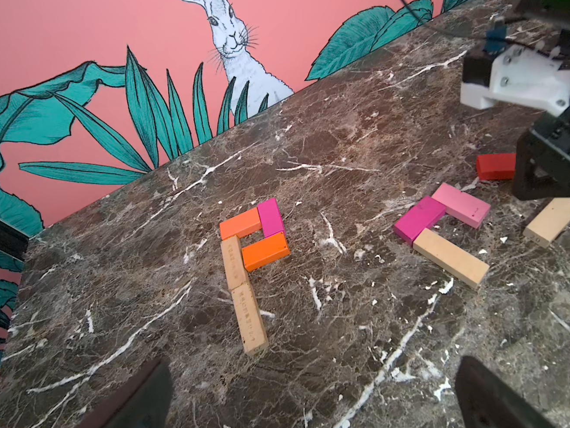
**Question:** Is it the red block @ (495, 166) or the pink block @ (466, 208) that's closer to the gripper fingers?
A: the red block
B: the pink block
**Answer:** B: the pink block

**Question:** Say whether the tan block @ (466, 267) is left of the gripper.
A: Yes
B: No
**Answer:** B: No

**Question:** right of the claw: the magenta block @ (270, 211)?
A: No
B: Yes
**Answer:** A: No

**Question:** How far ahead, along the approach direction, is the magenta block @ (270, 211) from the gripper fingers?
A: 31.1 cm
B: 14.8 cm
**Answer:** A: 31.1 cm

**Question:** How far forward is the tan block @ (466, 267), measured from the fingertips along where the gripper points?
A: 18.6 cm
B: 11.6 cm
**Answer:** A: 18.6 cm

